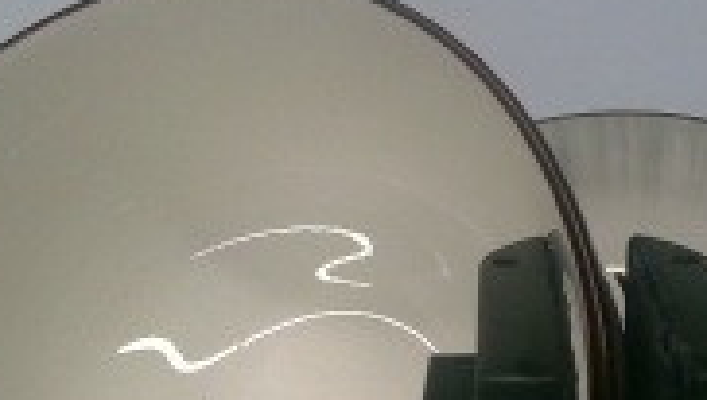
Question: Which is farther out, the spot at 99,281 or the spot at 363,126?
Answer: spot at 99,281

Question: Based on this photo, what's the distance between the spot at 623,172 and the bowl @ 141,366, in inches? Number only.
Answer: 5.2

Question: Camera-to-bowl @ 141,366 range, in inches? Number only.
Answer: 6.1

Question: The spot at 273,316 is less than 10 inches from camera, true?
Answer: yes

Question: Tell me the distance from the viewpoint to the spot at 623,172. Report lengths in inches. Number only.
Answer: 8.7

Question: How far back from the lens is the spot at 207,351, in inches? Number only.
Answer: 6.0

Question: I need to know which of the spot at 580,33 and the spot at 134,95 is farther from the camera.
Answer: spot at 580,33

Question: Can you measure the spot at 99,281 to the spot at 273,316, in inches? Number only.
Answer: 1.2

